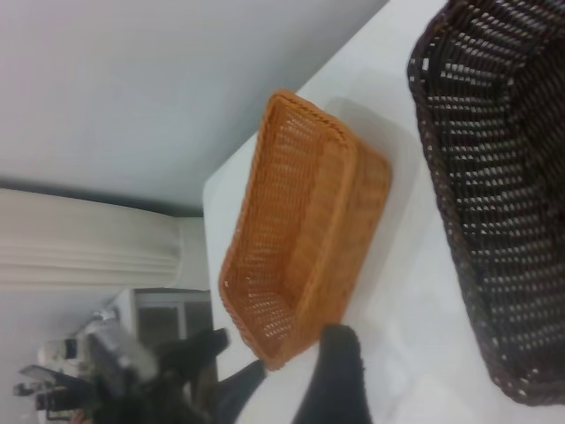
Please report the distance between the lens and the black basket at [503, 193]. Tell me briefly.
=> The camera is 0.41 m from the black basket at [503, 193].
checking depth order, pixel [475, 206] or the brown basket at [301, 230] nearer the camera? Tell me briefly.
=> Pixel [475, 206] is closer to the camera.
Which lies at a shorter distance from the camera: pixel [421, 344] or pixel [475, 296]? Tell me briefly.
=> Pixel [475, 296].
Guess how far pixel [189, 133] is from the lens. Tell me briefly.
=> About 0.87 m.
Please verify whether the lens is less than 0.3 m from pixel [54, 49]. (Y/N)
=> N.
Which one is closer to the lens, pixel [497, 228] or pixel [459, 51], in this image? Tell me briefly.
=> That would be pixel [497, 228].
